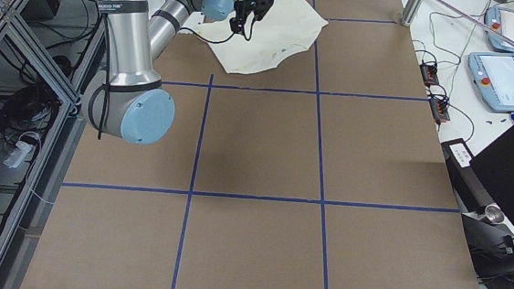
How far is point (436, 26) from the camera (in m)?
1.583
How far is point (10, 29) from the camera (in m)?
1.582
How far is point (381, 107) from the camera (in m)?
1.201
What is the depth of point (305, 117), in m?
1.178
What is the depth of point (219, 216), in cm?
98.2
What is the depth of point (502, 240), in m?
0.996
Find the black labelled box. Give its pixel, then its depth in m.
(472, 194), 1.072 m
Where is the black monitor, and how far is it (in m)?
(513, 168), 0.865 m
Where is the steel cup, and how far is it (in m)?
(494, 213), 1.064 m
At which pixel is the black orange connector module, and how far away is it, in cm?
(429, 70), 137.7 cm
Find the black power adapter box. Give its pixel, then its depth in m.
(41, 6), 2.431 m
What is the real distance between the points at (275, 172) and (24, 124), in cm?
166.3
